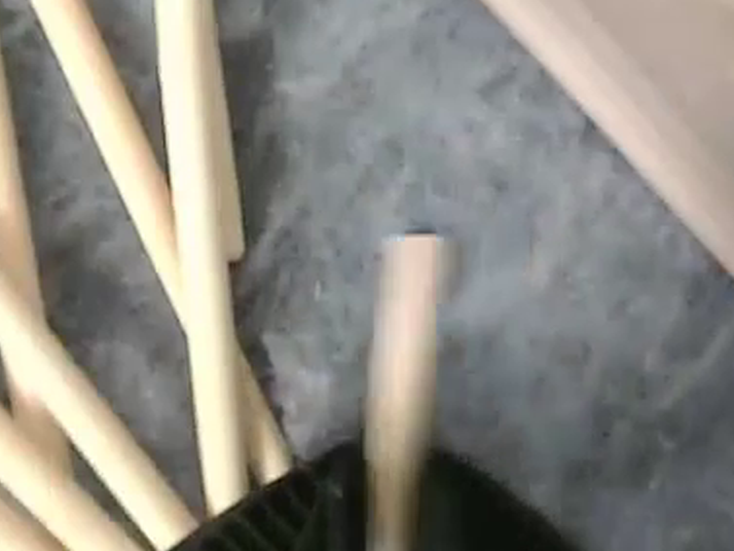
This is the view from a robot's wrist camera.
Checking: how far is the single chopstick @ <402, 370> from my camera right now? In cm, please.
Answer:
The depth is 12.1 centimeters.
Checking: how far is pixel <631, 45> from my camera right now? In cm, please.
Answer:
The depth is 11.0 centimeters.
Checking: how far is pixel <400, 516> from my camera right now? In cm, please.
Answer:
The depth is 12.4 centimeters.
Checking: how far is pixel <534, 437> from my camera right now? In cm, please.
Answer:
The depth is 12.3 centimeters.
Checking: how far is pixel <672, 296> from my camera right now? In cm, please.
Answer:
The depth is 11.7 centimeters.
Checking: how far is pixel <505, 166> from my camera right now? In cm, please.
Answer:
The depth is 11.5 centimeters.
